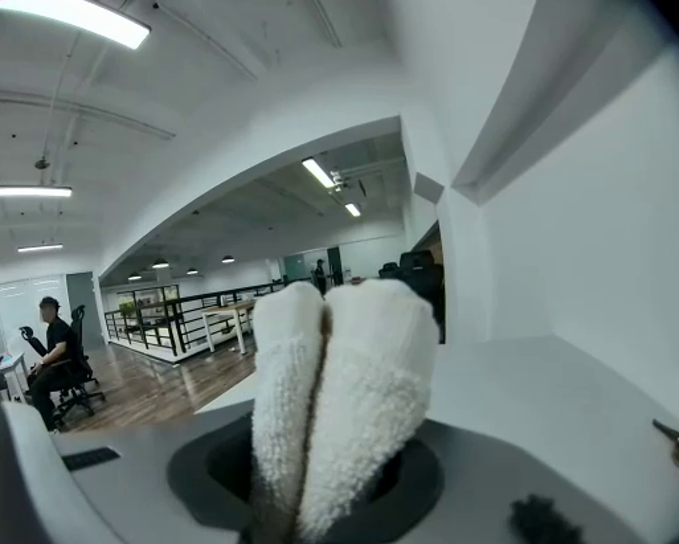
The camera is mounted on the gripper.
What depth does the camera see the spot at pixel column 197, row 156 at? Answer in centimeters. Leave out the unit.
193.8
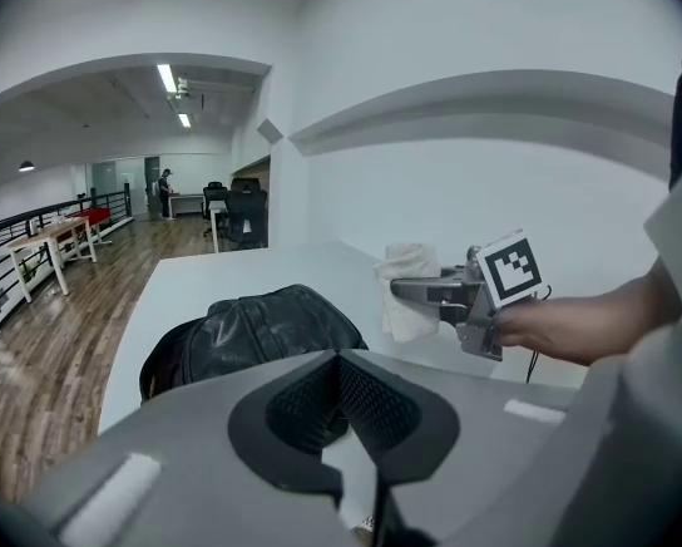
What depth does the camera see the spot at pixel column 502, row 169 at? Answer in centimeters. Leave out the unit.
44.6
